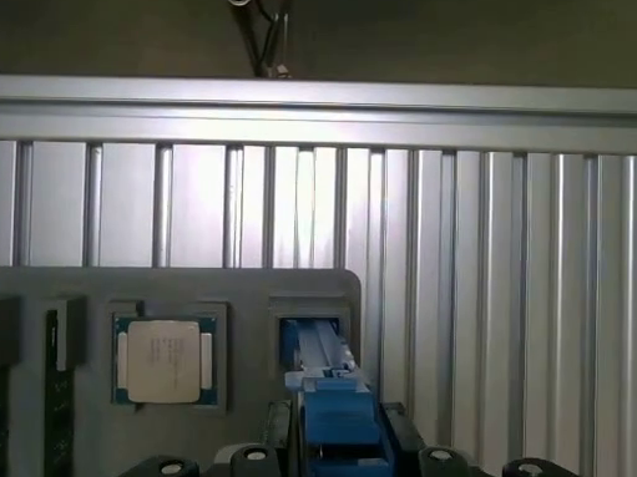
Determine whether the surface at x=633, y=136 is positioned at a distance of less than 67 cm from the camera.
yep
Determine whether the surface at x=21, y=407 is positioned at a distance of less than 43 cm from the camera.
yep
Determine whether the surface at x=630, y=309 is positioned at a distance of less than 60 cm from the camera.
yep
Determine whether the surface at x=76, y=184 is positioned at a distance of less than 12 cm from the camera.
nope
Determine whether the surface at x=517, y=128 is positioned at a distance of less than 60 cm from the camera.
yep
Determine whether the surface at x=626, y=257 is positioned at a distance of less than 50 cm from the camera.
yep
